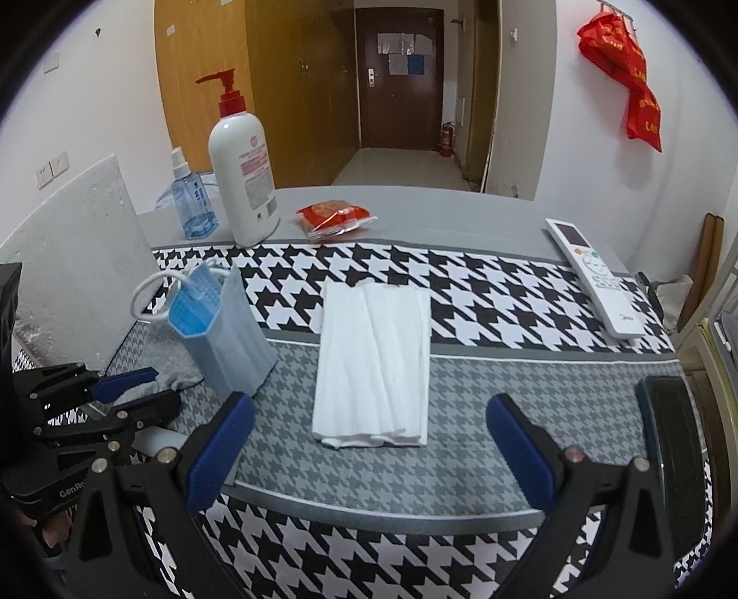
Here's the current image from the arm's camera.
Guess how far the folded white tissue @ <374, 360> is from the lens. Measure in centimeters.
16.5 cm.

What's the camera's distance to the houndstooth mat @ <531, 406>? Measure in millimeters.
153 mm.

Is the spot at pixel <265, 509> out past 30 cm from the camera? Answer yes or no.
No.

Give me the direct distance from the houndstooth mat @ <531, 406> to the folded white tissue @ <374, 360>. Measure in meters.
0.107 m.

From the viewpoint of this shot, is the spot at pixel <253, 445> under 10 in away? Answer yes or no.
Yes.

